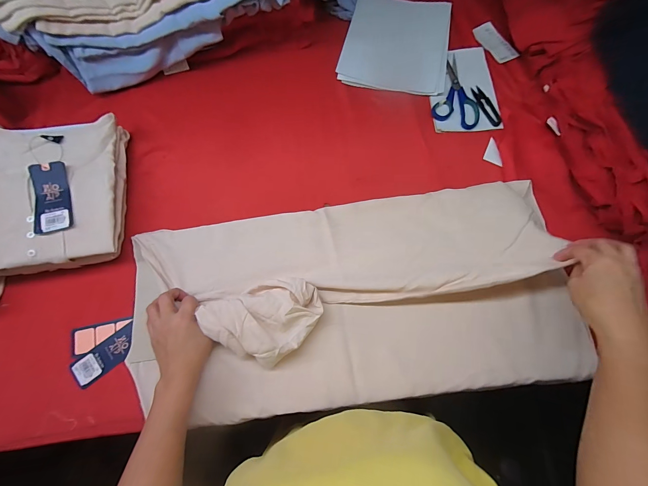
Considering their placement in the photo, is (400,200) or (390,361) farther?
(400,200)

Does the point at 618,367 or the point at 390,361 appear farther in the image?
the point at 390,361

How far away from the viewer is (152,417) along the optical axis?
35.8cm

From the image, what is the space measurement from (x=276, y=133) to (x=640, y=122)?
60.5 cm

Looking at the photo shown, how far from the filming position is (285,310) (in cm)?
40.1

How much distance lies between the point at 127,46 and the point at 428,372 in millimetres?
753

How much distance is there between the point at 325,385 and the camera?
41.4 cm

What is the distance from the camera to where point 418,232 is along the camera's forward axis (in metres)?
0.48

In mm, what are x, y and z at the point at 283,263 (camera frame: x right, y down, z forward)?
(-66, 34, 462)

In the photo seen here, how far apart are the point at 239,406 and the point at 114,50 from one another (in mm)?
646

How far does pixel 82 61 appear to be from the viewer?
1.689ft

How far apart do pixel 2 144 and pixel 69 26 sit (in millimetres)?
227

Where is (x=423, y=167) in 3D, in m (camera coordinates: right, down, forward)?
(0.185, -0.141, 0.526)

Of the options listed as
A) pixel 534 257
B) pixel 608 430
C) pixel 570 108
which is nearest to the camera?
pixel 608 430

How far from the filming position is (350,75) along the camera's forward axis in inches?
22.69

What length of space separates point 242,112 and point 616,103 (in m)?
0.66

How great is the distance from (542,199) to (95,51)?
848mm

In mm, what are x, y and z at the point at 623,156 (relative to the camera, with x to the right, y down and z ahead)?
(468, -136, 442)

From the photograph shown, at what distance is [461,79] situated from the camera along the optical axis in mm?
576

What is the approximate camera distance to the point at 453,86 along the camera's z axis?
56.8 cm

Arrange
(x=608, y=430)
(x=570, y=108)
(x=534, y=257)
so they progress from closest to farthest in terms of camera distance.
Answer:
(x=608, y=430)
(x=534, y=257)
(x=570, y=108)

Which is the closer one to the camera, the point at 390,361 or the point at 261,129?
the point at 390,361

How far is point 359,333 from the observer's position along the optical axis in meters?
0.43
